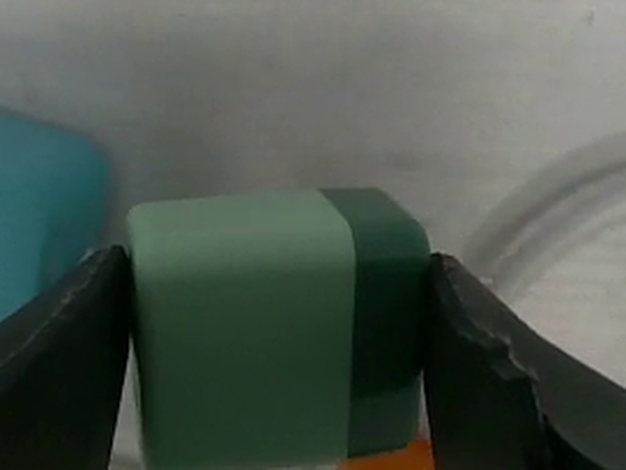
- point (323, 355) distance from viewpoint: 0.139 metres
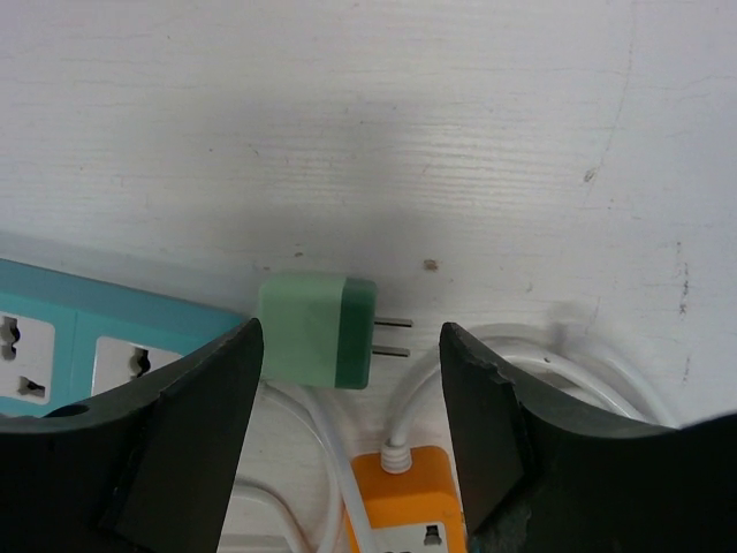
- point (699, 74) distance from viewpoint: 0.174 metres
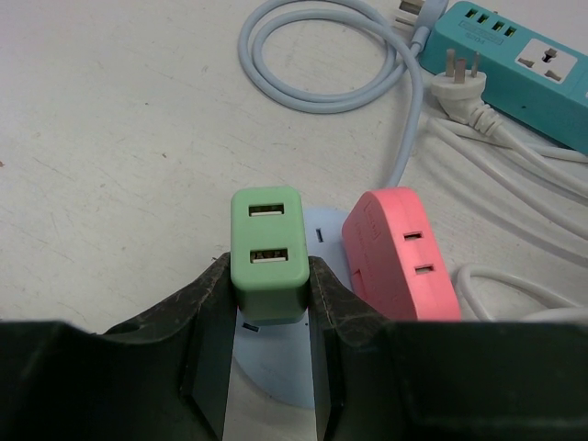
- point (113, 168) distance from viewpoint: 0.235 metres
